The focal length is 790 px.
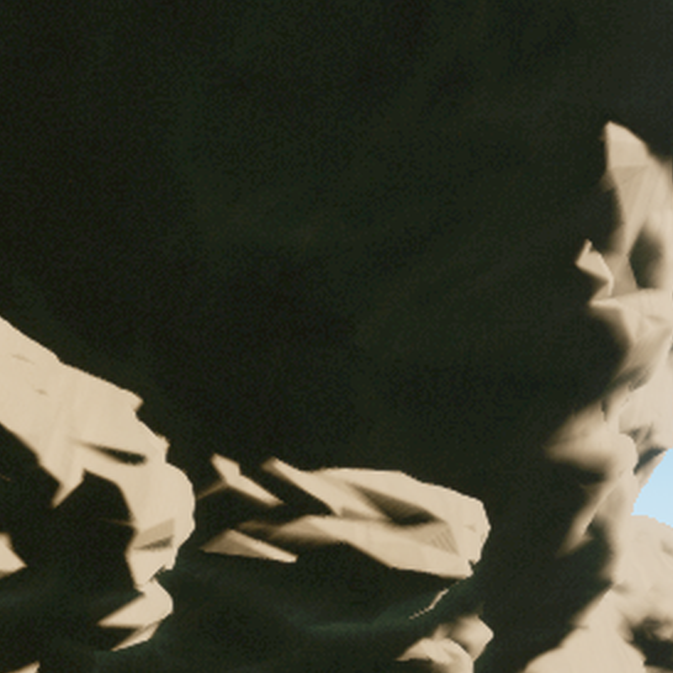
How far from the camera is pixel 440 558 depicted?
1637cm

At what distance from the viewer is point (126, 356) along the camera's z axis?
1732 cm

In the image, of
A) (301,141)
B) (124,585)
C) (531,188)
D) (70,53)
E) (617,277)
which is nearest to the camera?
(124,585)

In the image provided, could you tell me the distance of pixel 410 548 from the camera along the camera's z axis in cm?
1634

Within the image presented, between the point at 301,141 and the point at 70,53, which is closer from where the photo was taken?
the point at 70,53

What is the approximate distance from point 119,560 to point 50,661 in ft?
9.61

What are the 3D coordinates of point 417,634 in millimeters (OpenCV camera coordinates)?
(2113, 7766, 19394)

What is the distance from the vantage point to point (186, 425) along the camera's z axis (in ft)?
53.0

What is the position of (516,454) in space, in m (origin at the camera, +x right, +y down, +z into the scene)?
(4.91, 3.30, 20.93)

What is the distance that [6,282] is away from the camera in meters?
14.3

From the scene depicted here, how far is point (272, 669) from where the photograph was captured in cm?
1910

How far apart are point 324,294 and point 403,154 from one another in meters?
3.71

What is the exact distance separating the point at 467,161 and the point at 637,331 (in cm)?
662

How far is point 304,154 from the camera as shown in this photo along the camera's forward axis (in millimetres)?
18343

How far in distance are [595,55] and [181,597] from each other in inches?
628

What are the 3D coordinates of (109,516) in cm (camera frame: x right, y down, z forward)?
(-352, 287, 1221)

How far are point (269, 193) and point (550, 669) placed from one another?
1555cm

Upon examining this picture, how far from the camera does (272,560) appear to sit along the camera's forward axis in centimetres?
1588

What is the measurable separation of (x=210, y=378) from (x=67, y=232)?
4.13m

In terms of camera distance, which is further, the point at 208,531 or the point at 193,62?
the point at 193,62

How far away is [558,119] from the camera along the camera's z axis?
65.3 ft

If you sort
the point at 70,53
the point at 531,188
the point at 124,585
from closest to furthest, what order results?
1. the point at 124,585
2. the point at 70,53
3. the point at 531,188

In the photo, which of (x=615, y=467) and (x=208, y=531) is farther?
(x=615, y=467)
